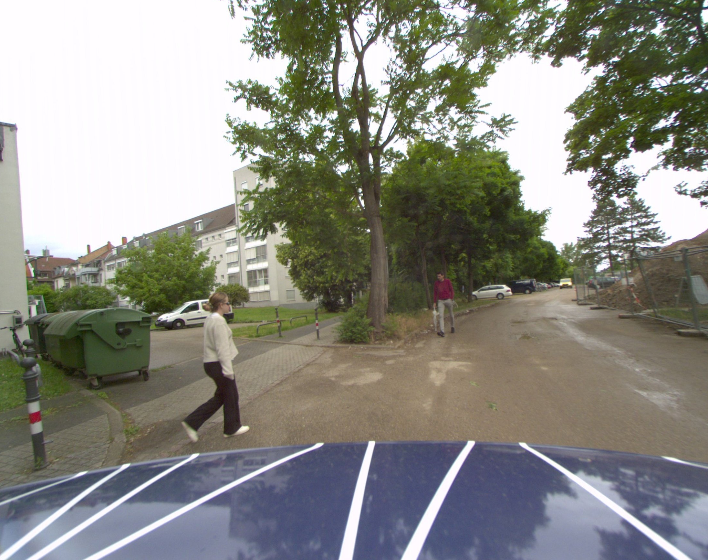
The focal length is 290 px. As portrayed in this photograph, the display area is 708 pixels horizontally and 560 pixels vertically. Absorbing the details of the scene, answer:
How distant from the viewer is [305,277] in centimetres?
2333

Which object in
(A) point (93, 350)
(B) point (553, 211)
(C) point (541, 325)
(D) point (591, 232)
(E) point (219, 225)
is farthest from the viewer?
(D) point (591, 232)

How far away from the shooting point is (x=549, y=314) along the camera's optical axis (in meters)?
12.5

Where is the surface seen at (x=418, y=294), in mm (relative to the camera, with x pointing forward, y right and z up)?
(15261, 3422, -764)

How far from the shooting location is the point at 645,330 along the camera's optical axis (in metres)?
7.66

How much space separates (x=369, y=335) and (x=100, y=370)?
18.3 feet

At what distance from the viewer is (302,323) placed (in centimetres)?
1594

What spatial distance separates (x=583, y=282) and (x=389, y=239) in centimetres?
1066

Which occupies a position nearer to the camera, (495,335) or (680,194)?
(495,335)

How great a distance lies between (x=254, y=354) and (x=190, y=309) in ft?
53.7

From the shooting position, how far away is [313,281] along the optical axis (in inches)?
927

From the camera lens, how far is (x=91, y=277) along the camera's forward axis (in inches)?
2929

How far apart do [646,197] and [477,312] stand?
198 ft

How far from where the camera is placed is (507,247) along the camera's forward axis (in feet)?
67.4

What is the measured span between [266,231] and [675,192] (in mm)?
14581

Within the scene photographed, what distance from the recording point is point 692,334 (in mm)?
6578

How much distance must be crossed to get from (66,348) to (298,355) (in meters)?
4.86

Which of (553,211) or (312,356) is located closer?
(312,356)

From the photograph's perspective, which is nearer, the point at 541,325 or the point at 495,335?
the point at 495,335

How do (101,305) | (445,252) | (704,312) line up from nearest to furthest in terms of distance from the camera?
1. (704,312)
2. (445,252)
3. (101,305)

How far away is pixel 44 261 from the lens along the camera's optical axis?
13.3 m

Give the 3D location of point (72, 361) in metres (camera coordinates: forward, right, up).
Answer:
(6.31, -5.72, -1.68)

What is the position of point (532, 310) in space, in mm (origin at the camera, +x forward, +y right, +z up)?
(14749, 9378, -1608)
